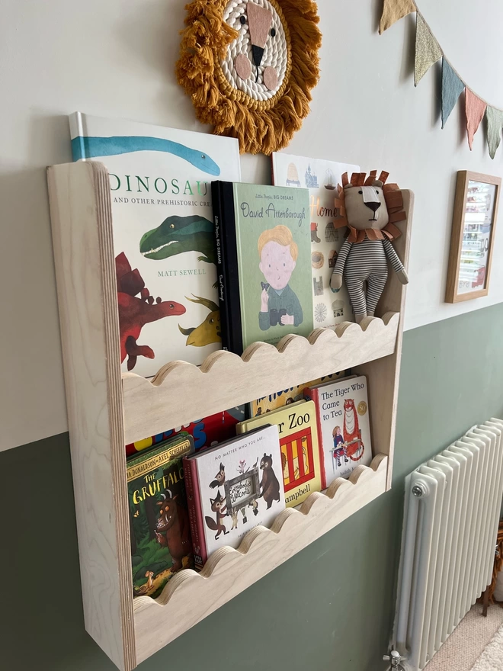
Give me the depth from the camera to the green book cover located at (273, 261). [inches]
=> 34.1 inches
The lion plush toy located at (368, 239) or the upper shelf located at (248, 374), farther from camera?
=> the lion plush toy
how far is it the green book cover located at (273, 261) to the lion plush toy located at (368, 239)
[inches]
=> 7.9 inches
